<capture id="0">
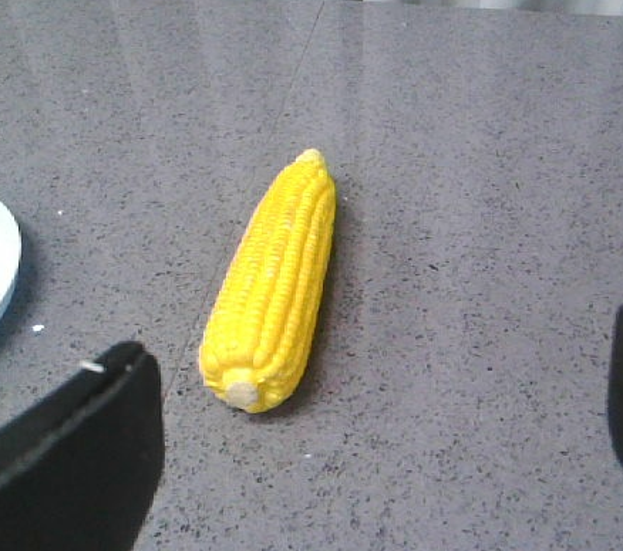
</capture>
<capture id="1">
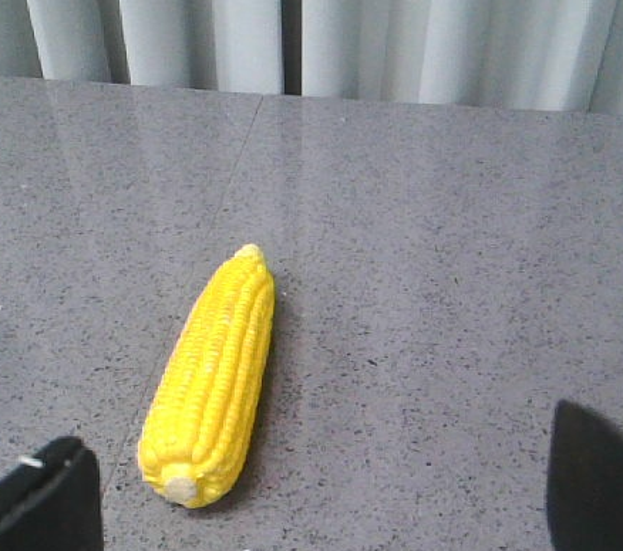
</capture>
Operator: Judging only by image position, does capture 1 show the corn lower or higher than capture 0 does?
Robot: Lower.
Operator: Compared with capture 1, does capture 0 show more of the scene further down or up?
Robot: Down.
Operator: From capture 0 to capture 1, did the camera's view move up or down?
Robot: Up.
